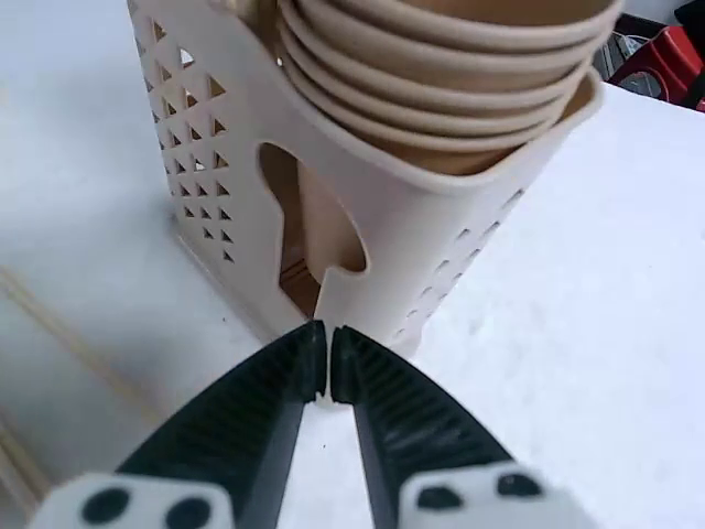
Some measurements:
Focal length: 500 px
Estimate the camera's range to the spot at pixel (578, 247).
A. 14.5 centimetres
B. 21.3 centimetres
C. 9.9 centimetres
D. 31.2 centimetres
D
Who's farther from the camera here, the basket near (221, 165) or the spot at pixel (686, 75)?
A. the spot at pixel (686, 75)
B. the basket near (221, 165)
A
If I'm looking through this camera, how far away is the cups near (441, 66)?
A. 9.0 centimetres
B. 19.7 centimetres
A
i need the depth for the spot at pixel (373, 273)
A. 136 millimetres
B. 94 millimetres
A
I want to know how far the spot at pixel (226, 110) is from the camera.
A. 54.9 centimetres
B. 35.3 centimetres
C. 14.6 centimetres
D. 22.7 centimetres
C
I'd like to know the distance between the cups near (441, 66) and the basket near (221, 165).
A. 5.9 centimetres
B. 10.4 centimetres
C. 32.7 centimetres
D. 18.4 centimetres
B
